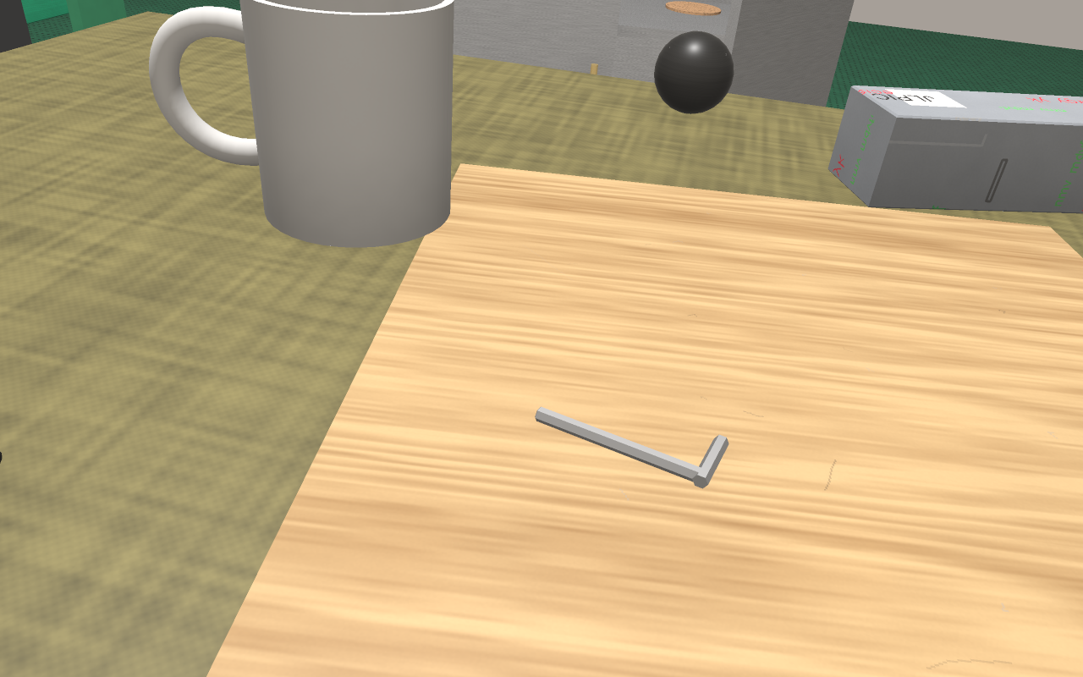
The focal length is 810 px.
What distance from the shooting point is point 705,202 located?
342 mm

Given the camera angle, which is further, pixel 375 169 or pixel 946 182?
pixel 946 182

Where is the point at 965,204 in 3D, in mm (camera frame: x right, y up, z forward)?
(186, 59, 355)

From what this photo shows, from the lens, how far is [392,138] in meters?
0.266

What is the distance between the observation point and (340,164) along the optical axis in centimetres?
26.6

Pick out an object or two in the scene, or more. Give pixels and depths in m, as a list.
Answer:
- hex key (640,450): 0.198 m
- mug (332,112): 0.257 m

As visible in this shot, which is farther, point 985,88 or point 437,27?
point 985,88

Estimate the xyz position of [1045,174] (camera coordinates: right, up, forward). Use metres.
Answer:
(0.218, 0.071, 0.351)

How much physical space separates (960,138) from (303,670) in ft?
1.060

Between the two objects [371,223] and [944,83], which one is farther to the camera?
[944,83]

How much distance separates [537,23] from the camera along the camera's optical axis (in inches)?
48.25

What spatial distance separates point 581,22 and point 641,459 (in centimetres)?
114.1

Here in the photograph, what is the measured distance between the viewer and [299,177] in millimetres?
271

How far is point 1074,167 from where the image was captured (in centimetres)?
35.0

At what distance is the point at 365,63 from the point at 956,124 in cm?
24.0

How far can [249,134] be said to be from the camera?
37.1 cm

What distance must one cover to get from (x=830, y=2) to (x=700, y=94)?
0.843 meters

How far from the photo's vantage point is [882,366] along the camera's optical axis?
0.802 feet
